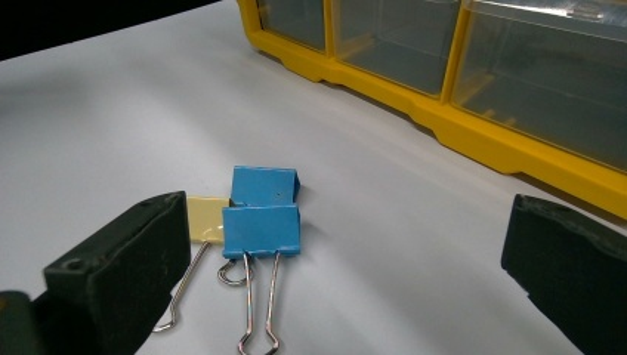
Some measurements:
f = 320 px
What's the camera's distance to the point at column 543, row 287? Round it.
About 8 centimeters.
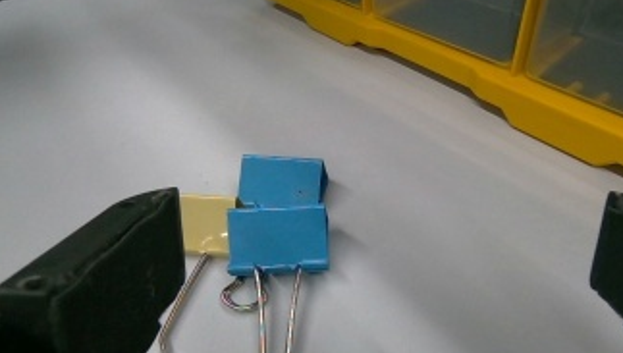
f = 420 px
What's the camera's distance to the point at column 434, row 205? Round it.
About 20 centimeters.
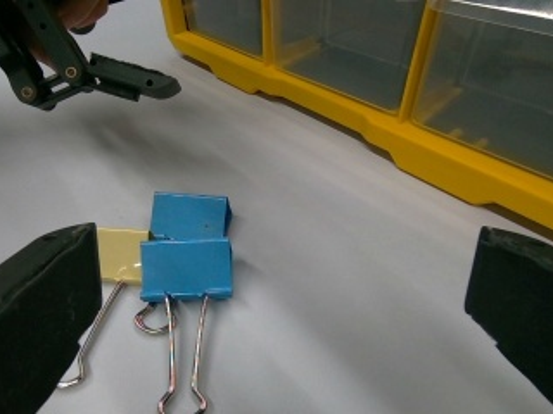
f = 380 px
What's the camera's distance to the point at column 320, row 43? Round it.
About 25 centimeters.
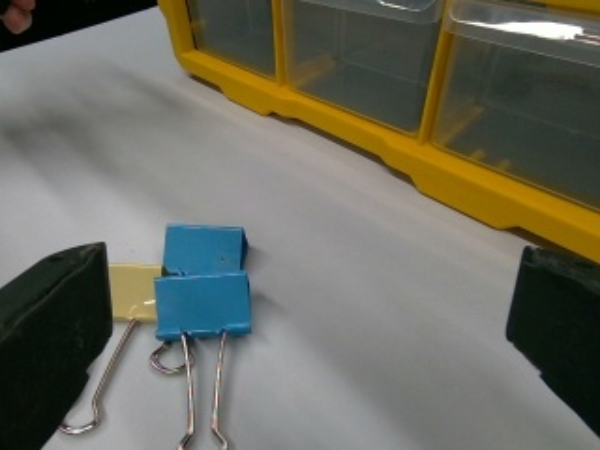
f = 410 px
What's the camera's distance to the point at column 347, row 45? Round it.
About 25 centimeters.
